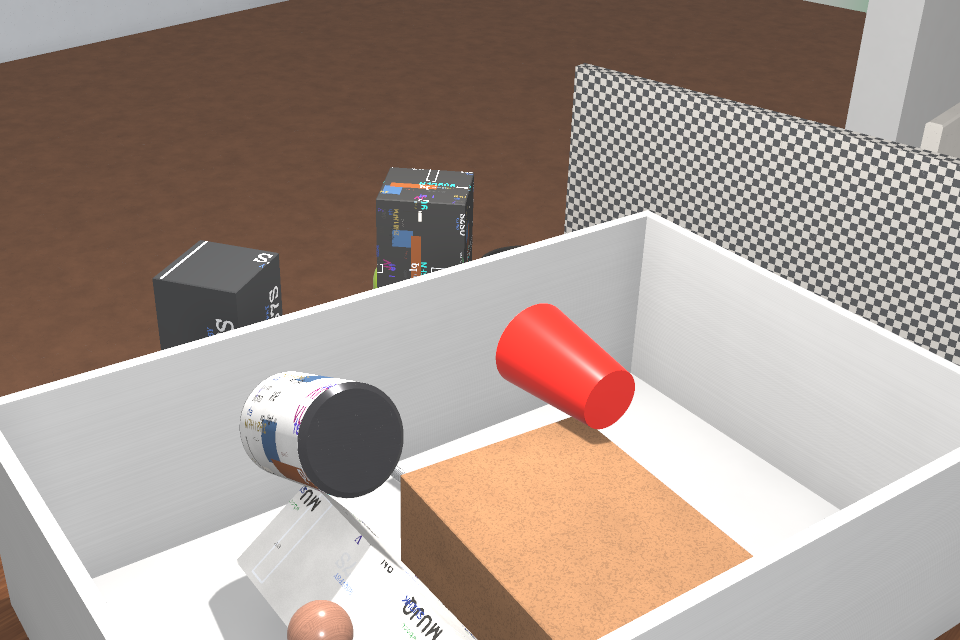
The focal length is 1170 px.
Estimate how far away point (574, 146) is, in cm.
149.7
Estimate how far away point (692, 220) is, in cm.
142.0
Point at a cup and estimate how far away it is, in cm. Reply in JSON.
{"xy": [564, 367], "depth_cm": 87.6}
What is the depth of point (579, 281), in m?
1.044
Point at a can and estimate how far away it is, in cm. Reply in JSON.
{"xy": [323, 432], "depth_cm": 72.5}
